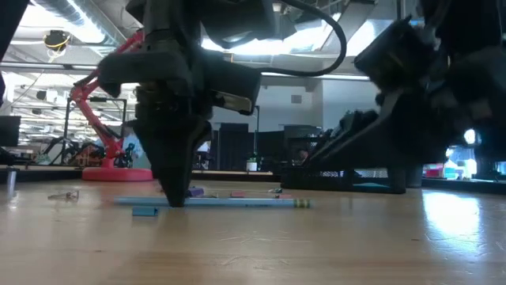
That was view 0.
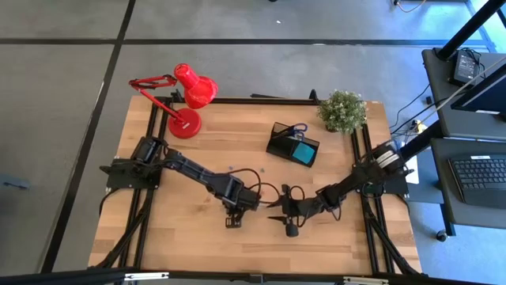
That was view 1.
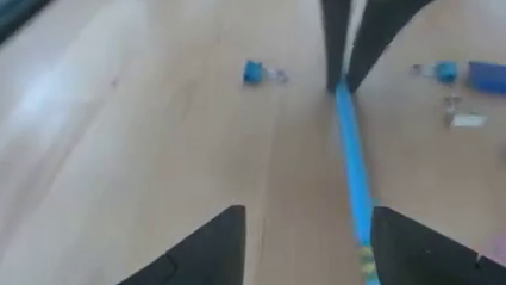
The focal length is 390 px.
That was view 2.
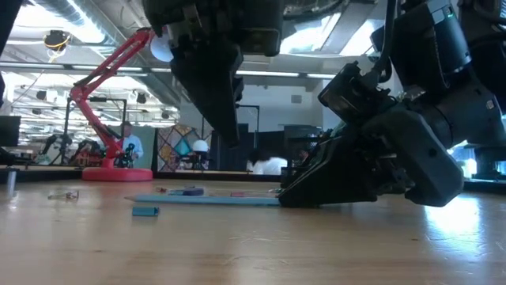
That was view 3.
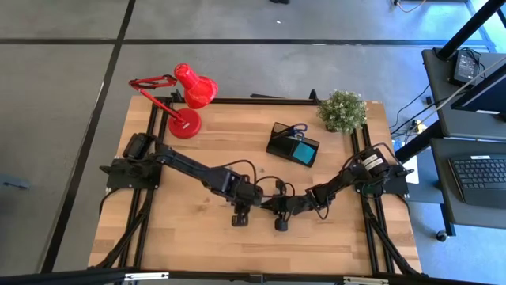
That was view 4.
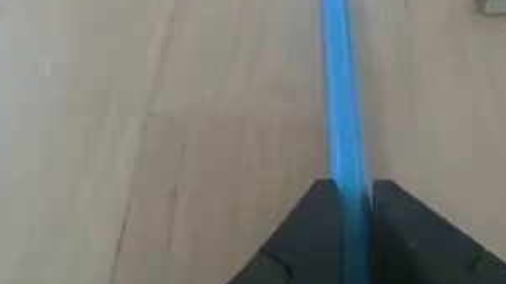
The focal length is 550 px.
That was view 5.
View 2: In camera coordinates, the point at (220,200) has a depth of 6.4 inches.
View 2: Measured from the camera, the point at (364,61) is 7.6 inches away.
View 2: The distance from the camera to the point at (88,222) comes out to 6.2 inches.
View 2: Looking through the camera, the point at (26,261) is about 5.8 inches away.
